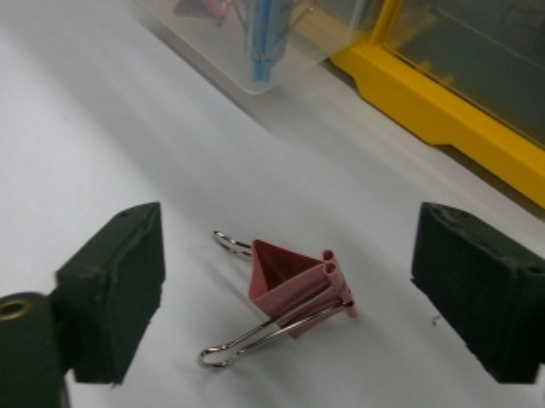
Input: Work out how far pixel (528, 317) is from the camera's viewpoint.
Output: 68 millimetres
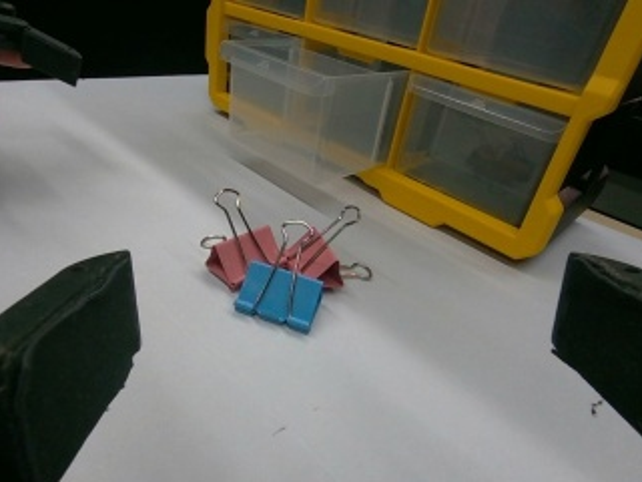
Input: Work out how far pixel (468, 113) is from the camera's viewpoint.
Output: 305 millimetres
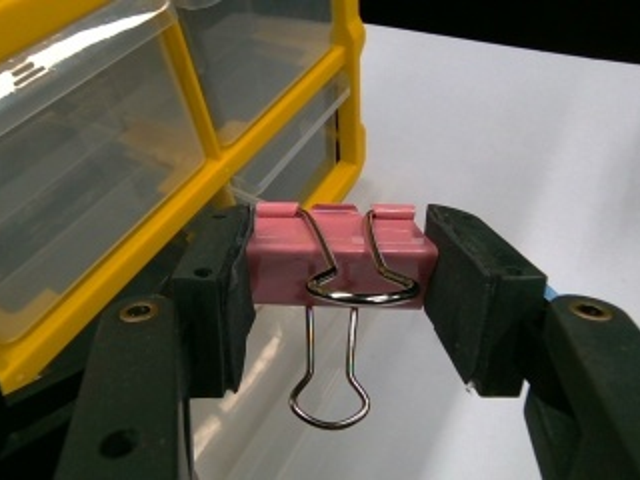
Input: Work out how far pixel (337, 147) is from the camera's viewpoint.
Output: 331 millimetres
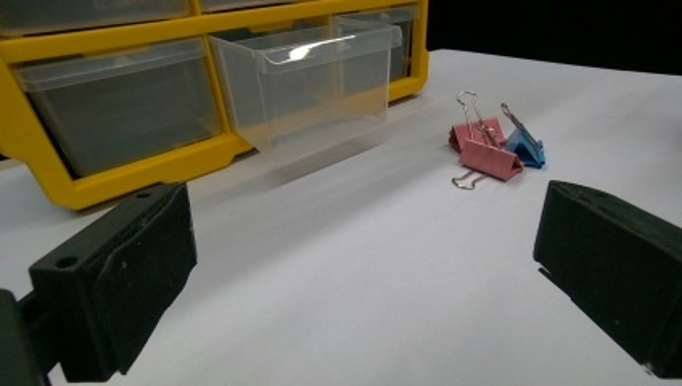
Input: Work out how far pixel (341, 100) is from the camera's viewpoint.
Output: 270 millimetres
